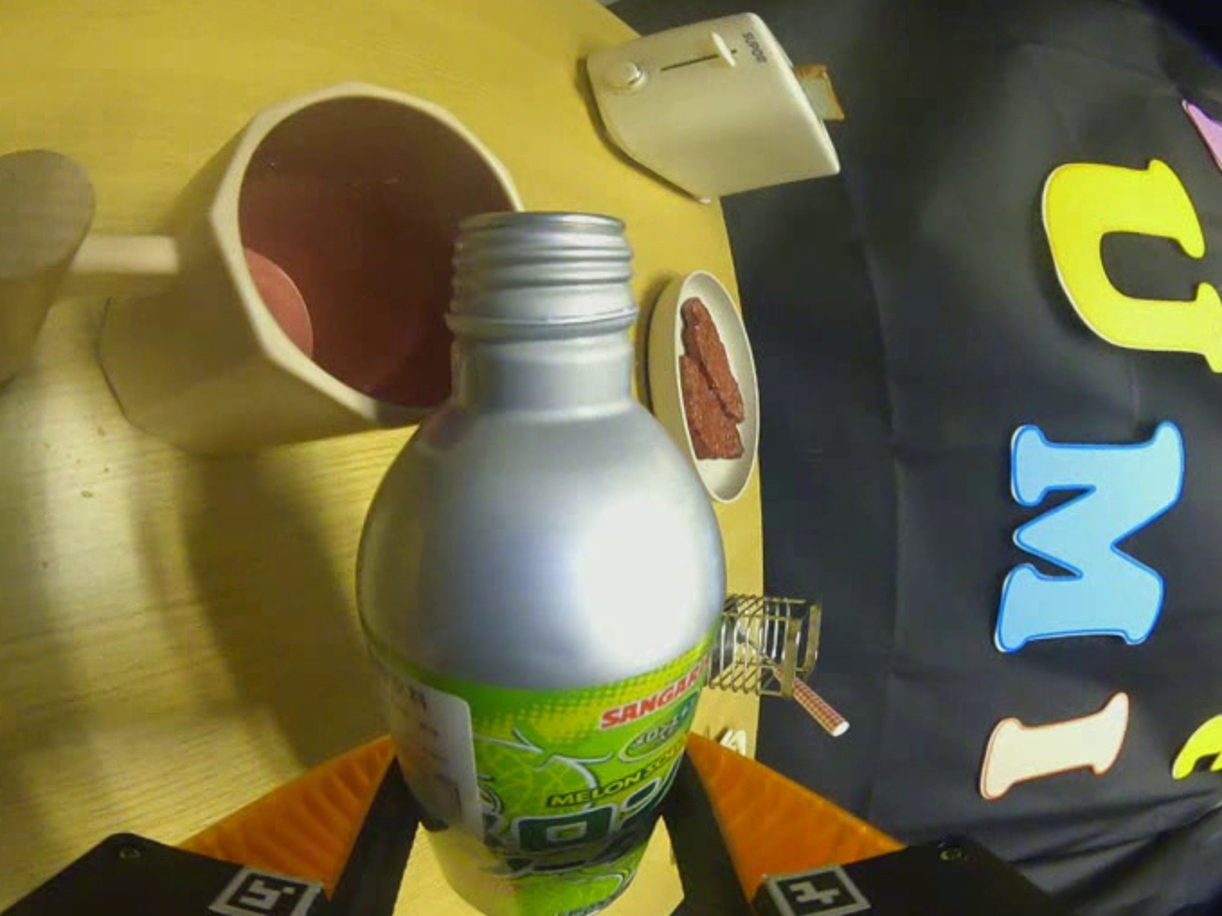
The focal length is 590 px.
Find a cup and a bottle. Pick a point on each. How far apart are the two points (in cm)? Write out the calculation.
Cup: at (274, 344), depth ≈ 9.7 cm
Bottle: at (539, 542), depth ≈ 7.8 cm
Offset in the image plane ≈ 6.3 cm
Depth offset = 9.7 - 7.8 = 1.9 cm
Straight-line distance = √(offset in the image plane² + depth offset²) = √(6.3² + 1.9²) = 6.6 cm
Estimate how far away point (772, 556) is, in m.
0.755
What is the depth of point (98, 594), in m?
0.159
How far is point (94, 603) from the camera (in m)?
0.157
